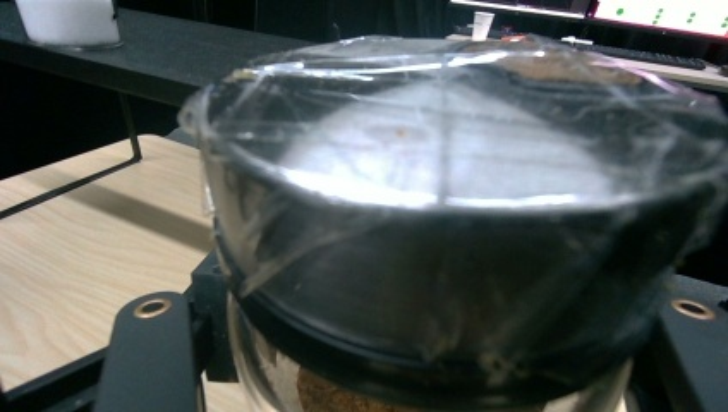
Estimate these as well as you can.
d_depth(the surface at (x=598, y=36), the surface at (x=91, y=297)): 49.2 in
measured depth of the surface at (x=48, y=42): 10.7 in
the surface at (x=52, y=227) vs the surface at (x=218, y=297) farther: The surface at (x=52, y=227)
